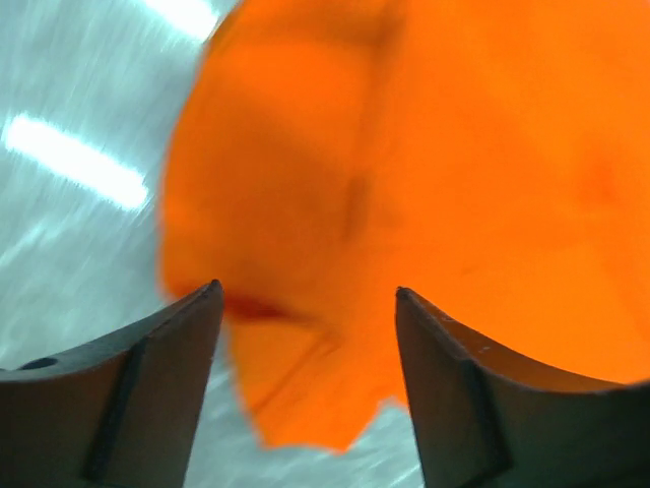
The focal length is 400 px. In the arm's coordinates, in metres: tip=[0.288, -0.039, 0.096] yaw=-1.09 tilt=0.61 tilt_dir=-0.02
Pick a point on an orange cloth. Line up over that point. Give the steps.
Orange cloth: pixel (450, 149)
Spot straight below the gripper: (269, 233)
Gap right in the image: about 0.102 m
Gap up in the image: about 0.043 m
Image right, in the arm's axes = (cos(yaw), sin(yaw)) = (cos(-1.09), sin(-1.09)) = (0.462, -0.887)
Image up, in the arm's axes = (-sin(yaw), cos(yaw)) = (0.887, 0.462)
Move = gap right * image right + gap up * image up = 0.102 * (0.462, -0.887) + 0.043 * (0.887, 0.462) = (0.085, -0.071) m
Target = tip + move = (0.288, -0.039) + (0.085, -0.071) = (0.373, -0.110) m
Length of the move = sqrt(0.085^2 + (-0.071)^2) = 0.111 m
Lined up to begin with (within 0.02 m)? 0.111 >= 0.02, so no
